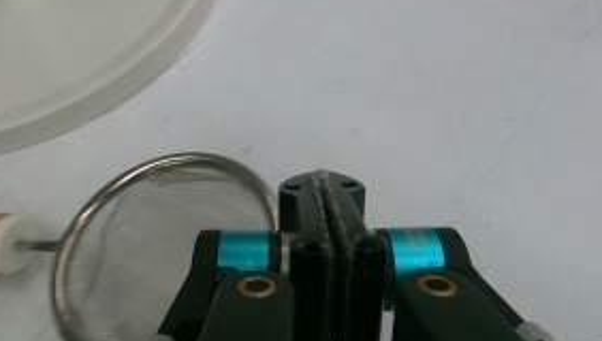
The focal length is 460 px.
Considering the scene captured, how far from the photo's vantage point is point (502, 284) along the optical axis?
0.446 feet

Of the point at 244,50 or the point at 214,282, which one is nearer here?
the point at 214,282

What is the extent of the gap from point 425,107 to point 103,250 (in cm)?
12.3

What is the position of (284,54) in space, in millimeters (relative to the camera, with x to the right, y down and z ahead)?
(-7, -48, 195)

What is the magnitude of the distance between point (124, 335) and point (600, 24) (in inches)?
8.00

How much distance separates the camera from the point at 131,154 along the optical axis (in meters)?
0.172

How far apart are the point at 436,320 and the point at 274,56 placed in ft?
0.494

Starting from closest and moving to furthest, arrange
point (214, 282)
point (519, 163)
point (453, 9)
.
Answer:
point (214, 282) < point (519, 163) < point (453, 9)

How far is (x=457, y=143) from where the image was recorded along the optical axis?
16.2 centimetres

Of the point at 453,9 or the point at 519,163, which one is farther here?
the point at 453,9

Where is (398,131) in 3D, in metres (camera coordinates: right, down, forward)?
(0.034, -0.014, 0.167)

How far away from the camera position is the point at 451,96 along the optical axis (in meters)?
0.174

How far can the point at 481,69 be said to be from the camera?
18.0 centimetres

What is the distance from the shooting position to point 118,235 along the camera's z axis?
151 mm

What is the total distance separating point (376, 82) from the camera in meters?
0.181

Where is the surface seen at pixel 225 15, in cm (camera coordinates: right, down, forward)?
(-3.5, -7.1, 21.5)

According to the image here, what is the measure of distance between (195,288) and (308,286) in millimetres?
19

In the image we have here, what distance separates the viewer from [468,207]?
0.489 feet

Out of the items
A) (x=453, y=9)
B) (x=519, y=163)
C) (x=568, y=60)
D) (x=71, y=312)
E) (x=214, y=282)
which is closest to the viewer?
(x=214, y=282)

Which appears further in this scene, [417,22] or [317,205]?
[417,22]

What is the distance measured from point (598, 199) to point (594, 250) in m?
0.018

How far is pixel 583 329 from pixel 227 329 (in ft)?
0.366

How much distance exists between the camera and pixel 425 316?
0.213 feet
